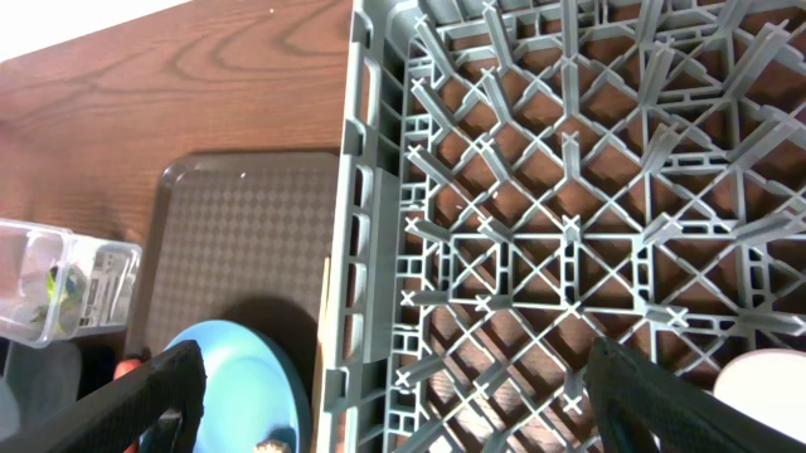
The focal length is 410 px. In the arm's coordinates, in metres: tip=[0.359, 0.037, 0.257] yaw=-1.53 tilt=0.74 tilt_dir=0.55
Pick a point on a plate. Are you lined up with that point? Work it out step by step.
Plate: pixel (256, 400)
Where the gripper would land if it went straight down: (528, 328)
Error right in the picture ≈ -0.276 m
Error up in the picture ≈ -0.081 m
Picture right, in the arm's axes = (cos(yaw), sin(yaw)) = (cos(-1.53), sin(-1.53)) = (0.041, -0.999)
Picture up, in the arm's axes = (-sin(yaw), cos(yaw)) = (0.999, 0.041)
Move = error right * picture right + error up * picture up = -0.276 * (0.041, -0.999) + (-0.081) * (0.999, 0.041) = (-0.092, 0.272) m
Goal = tip + move = (0.359, 0.037) + (-0.092, 0.272) = (0.267, 0.309) m
Distance to move = sqrt((-0.092)^2 + 0.272^2) = 0.287 m
Lined up (within 0.02 m)? 0.287 >= 0.02, so no
